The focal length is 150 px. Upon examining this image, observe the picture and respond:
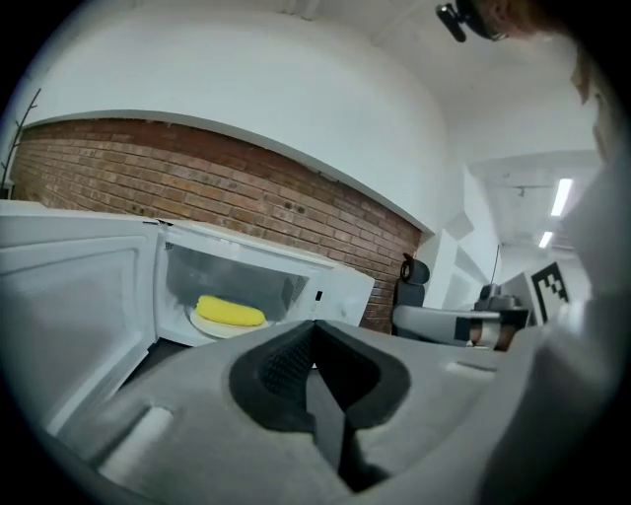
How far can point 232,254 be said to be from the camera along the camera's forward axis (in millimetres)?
234

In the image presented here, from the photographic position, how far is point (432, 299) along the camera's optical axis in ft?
3.38

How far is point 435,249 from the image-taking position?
103.2 centimetres

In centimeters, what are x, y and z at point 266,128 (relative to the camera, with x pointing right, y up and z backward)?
(-21.4, 53.5, -52.4)

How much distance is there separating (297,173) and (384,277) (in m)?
0.93

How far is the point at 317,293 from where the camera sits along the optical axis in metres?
0.30

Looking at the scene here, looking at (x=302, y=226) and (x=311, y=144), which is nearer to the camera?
(x=311, y=144)

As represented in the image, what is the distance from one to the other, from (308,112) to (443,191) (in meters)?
1.25

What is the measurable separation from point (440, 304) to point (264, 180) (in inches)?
66.70

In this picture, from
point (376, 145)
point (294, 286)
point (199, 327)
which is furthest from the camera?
point (376, 145)

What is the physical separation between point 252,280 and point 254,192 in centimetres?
42.3

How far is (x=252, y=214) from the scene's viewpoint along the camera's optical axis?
67.2cm

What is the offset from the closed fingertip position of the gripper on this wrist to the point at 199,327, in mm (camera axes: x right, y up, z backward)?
(-241, -101, -125)

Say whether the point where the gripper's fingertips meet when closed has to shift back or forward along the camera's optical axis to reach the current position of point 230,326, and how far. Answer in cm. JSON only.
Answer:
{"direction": "forward", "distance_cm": 16.6}

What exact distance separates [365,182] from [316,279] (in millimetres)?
661

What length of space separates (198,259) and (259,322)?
11.50 inches

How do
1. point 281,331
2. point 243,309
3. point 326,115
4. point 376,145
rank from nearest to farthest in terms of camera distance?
point 281,331 → point 243,309 → point 326,115 → point 376,145

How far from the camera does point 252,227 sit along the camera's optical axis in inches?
26.75

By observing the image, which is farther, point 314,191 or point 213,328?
point 314,191

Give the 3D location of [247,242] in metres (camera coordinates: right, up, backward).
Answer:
(-0.119, 0.016, -0.247)

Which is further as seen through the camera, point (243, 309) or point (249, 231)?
point (249, 231)

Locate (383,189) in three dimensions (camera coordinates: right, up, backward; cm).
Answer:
(38.8, 35.5, -78.1)

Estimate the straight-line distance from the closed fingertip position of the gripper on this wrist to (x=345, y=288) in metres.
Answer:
0.18

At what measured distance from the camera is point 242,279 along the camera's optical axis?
1.614 ft

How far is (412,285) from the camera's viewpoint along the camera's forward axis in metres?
0.79

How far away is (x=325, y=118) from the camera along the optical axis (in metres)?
0.60

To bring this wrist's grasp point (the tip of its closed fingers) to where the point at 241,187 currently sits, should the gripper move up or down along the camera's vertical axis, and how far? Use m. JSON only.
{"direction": "up", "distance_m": 0.356}
